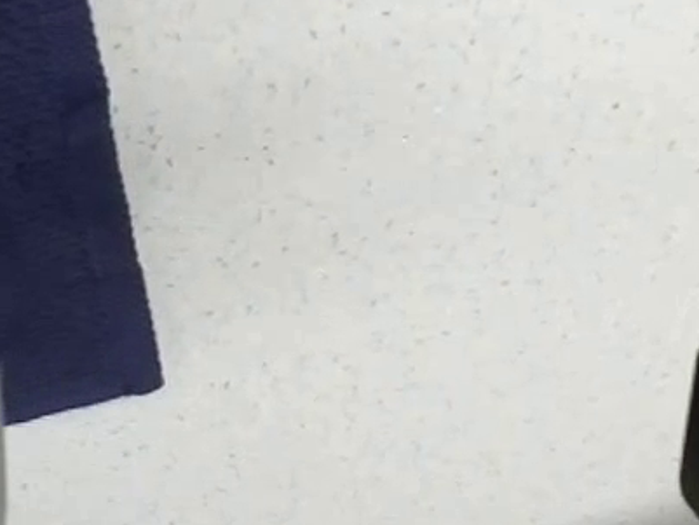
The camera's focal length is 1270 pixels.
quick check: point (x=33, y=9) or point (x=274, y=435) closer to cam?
point (x=33, y=9)

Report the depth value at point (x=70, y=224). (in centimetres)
approx. 46.1 centimeters

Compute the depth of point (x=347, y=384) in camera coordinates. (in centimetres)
approx. 55.9 centimeters

